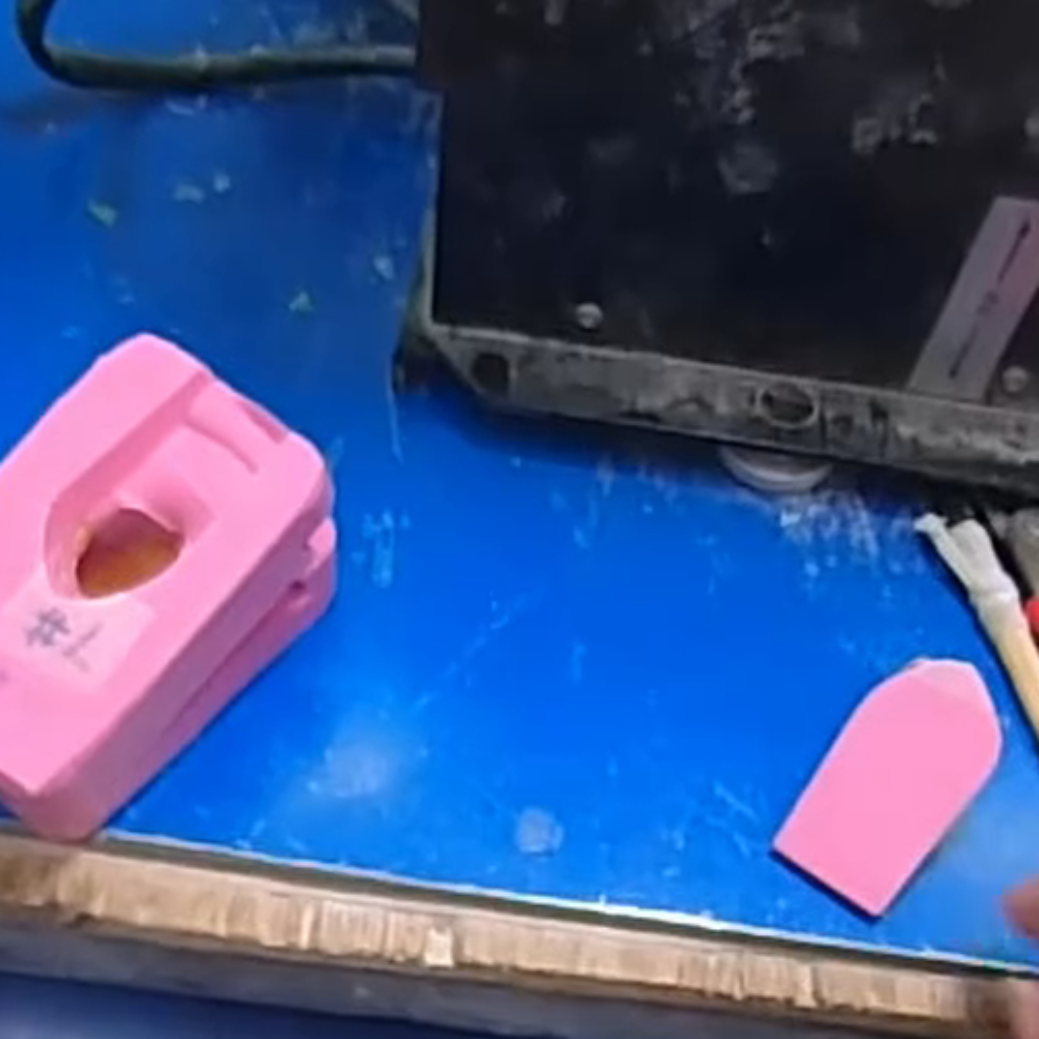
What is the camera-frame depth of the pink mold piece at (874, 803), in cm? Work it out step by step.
Edges: (975, 668), (820, 885)
Physical size across the line of sight: about 4.5 cm
Apparent size = sqrt((975 - 820)^2 + (885 - 668)^2) = 267 px
Focal length: about 1530 px
Depth = focal length * physical size / apparent size = 1530 * 4.5 / 267 = 25.8 cm
